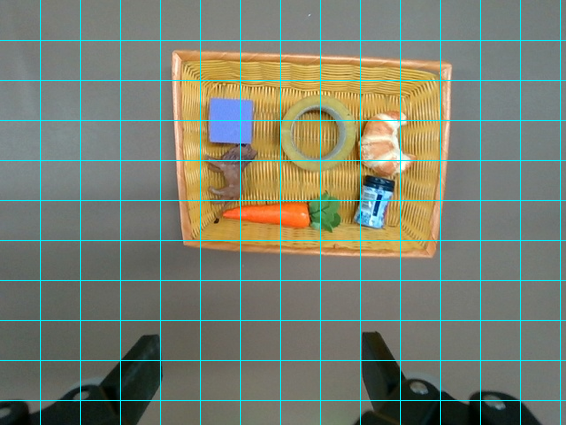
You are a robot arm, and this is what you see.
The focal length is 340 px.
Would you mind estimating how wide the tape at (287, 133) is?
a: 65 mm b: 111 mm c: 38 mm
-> b
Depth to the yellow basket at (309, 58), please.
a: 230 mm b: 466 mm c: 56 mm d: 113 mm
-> b
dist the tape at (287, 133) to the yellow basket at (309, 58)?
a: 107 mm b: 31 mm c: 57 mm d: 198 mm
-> a
